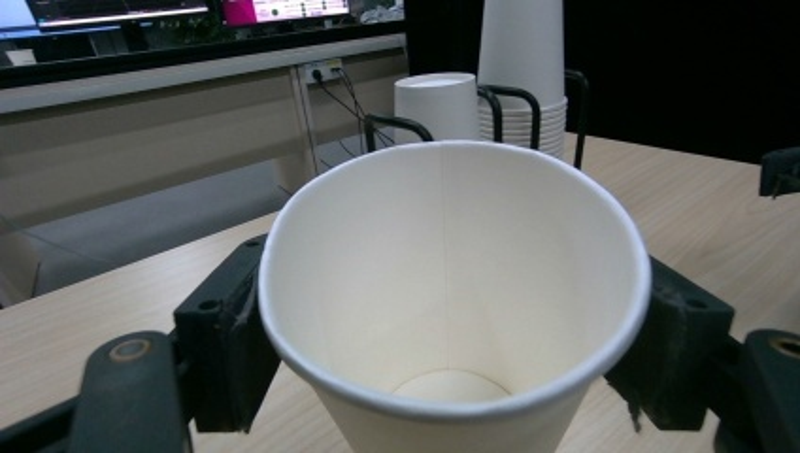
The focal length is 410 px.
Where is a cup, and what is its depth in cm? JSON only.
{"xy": [453, 302], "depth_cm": 12.2}
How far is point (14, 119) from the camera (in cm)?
121.3
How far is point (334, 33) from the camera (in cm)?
125.9
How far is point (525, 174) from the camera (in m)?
0.09
